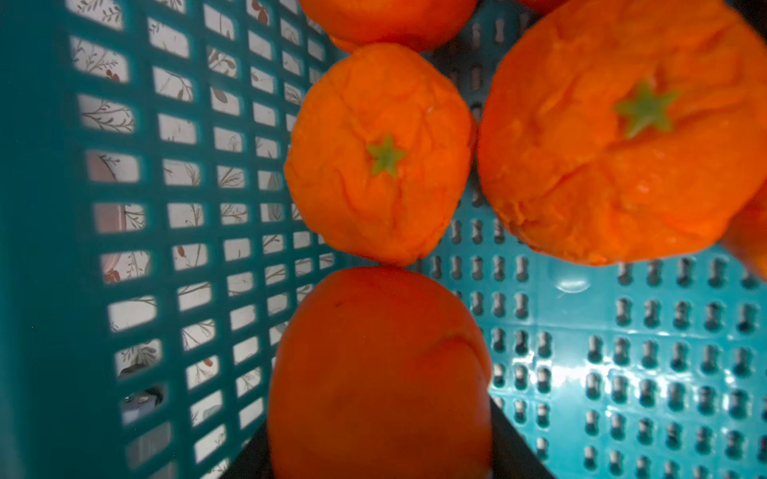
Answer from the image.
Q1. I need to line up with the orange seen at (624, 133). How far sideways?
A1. Right by 50 millimetres

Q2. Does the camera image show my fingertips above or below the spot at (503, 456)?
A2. Above

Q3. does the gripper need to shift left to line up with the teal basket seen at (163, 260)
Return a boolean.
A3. True

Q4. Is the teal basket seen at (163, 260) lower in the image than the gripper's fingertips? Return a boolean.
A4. False

